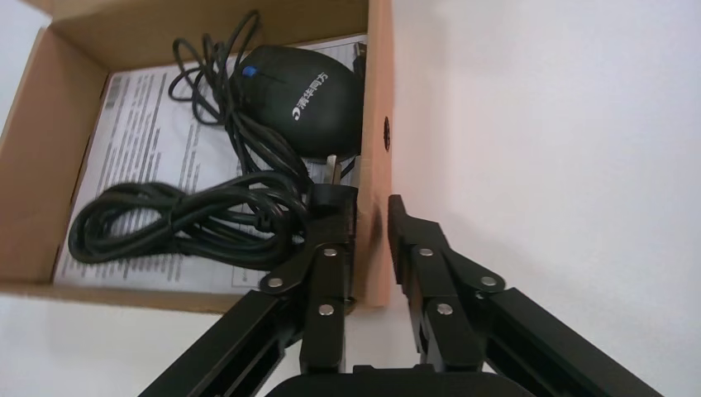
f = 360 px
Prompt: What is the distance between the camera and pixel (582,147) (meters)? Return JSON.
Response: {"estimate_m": 0.215}

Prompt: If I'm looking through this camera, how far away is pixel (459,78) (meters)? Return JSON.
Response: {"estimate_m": 0.245}

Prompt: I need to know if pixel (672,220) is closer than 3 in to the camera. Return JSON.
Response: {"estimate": false}

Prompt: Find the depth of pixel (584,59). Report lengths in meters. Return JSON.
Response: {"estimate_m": 0.227}

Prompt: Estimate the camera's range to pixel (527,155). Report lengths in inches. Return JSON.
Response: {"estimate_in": 8.7}

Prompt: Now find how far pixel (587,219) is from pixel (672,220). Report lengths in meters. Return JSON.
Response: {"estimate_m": 0.041}

